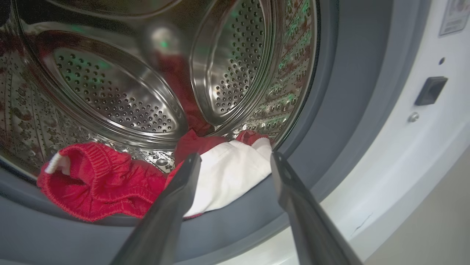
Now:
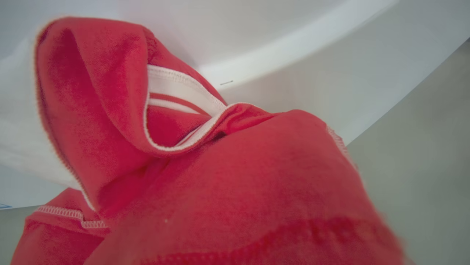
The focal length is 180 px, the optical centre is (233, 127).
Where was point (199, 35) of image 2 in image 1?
out of view
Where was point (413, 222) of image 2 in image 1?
out of view
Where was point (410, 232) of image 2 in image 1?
out of view
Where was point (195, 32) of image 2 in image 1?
out of view
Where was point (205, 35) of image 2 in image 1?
out of view
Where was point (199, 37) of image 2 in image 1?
out of view
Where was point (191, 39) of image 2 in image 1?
out of view
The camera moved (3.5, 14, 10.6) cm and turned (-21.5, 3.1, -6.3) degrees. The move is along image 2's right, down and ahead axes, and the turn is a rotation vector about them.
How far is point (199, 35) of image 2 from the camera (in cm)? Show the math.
In image 1: out of view, so can't triangulate
Depth ~ 11.5 cm
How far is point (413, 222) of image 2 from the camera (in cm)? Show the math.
In image 1: out of view, so can't triangulate
Depth ~ 34.9 cm
